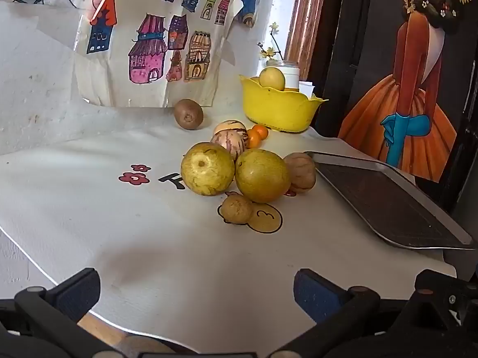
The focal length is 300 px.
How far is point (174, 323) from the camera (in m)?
0.157
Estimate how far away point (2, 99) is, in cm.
27.3
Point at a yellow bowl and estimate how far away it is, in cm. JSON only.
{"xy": [279, 110], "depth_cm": 61.7}
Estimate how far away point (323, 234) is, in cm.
28.1
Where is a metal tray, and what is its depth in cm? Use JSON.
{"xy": [381, 195], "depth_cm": 41.3}
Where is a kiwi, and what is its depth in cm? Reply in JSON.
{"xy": [188, 114], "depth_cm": 50.5}
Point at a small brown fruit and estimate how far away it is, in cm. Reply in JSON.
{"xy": [235, 210], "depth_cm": 25.6}
